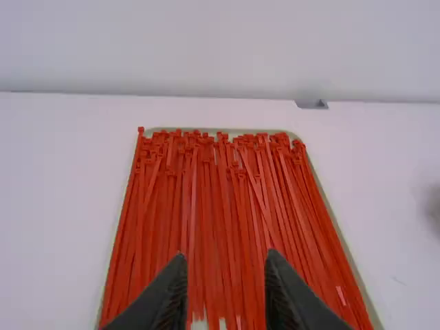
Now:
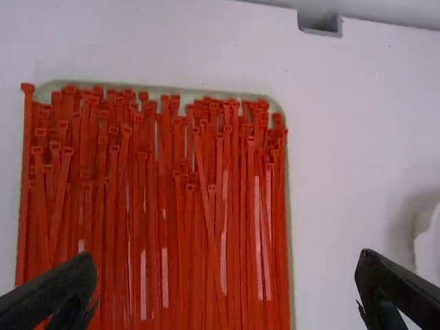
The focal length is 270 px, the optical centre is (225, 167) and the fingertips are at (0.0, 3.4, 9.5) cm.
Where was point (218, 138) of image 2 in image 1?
[256, 151]
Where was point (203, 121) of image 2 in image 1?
[244, 143]
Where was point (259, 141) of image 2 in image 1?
[286, 152]
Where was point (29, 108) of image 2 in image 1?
[140, 139]
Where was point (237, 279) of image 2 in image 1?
[287, 226]
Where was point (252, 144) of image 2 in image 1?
[281, 152]
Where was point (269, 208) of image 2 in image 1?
[305, 188]
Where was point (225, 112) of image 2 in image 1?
[259, 139]
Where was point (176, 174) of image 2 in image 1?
[231, 168]
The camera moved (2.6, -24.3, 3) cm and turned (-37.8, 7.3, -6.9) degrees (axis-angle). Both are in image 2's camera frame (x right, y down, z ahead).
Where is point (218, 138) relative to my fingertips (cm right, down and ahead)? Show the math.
Match in image 1: (256, 151)
Lens distortion: small
Corrected for the turn = (256, 151) rotated by (37.8, -7.3, 6.9) degrees = (240, -64)
Disparity in y = -64 - 138 = -202 px
Pixels from centre = -64 - 167 = -231 px
Depth = (focal length · move down - pixels from centre · move ahead) / disparity = (270 · (-24.3) - (-231) · 3) / (-202) = (-6561 - (-693)) / (-202) = -5868 / (-202) = 29.0 cm
Right of the camera = (x - centre x) · depth / focal length = (218 - 225) · 29.0 / 270 = -0.8 cm
Down from the camera = (y - centre y) · depth / focal length = (138 - 167) · 29.0 / 270 = -3.1 cm
Offset = (right, down, depth) - fingertips = (-0.8, -3.1, 29.0) - (0.0, 3.4, 9.5) = (-0.8, -6.5, 19.5) cm
Between the fingers? no
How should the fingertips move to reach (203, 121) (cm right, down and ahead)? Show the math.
Match in image 1: (244, 143)
Lens distortion: small
Corrected for the turn = (244, 143) rotated by (37.8, -7.3, 6.9) degrees = (226, -82)
Disparity in y = -82 - 121 = -203 px
Pixels from centre = -82 - 167 = -249 px
Depth = (focal length · move down - pixels from centre · move ahead) / disparity = (270 · (-24.3) - (-249) · 3) / (-203) = (-6561 - (-747)) / (-203) = -5814 / (-203) = 28.6 cm
Right of the camera = (x - centre x) · depth / focal length = (203 - 225) · 28.6 / 270 = -2.3 cm
Down from the camera = (y - centre y) · depth / focal length = (121 - 167) · 28.6 / 270 = -4.9 cm
Offset = (right, down, depth) - fingertips = (-2.3, -4.9, 28.6) - (0.0, 3.4, 9.5) = (-2.3, -8.3, 19.1) cm
Between the fingers? no
